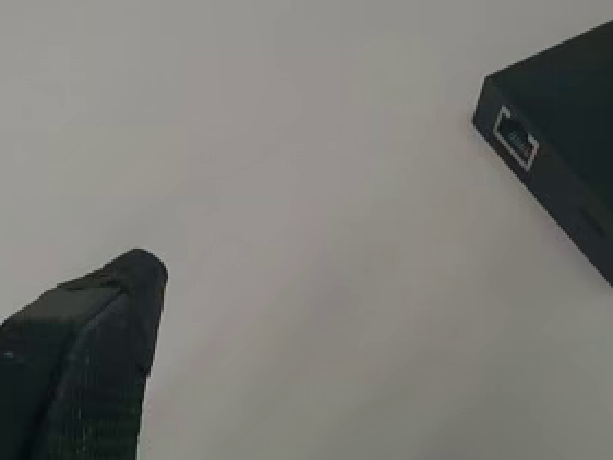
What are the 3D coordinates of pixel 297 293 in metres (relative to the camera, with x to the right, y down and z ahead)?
(-0.002, 0.014, 0.191)

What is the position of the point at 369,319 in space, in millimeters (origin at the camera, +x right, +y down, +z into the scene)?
(14, 19, 188)

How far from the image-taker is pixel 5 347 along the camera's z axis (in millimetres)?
74

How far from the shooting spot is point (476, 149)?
0.216m

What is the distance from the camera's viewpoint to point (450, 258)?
7.81 inches

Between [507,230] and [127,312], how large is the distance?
13.2 cm

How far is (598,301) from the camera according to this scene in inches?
7.56

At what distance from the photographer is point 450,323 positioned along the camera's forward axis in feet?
0.615

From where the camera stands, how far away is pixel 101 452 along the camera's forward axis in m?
0.080

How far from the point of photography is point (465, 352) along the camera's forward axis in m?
0.183

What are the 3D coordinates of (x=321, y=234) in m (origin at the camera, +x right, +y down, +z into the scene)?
(0.004, 0.001, 0.201)

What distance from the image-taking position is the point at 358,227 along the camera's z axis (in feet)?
0.664

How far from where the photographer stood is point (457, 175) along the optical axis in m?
0.212
